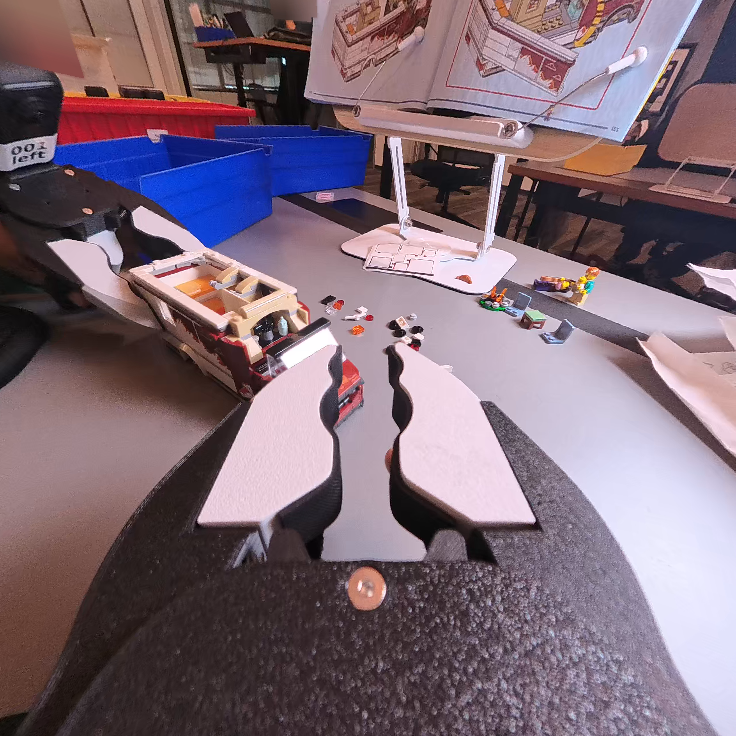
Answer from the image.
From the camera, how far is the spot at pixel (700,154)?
around 113.1 cm
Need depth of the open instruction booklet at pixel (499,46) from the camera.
around 27.3 cm
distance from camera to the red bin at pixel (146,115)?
around 66.2 cm
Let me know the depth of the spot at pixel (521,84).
around 27.2 cm
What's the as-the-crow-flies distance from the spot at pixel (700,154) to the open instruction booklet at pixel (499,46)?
around 146.2 cm
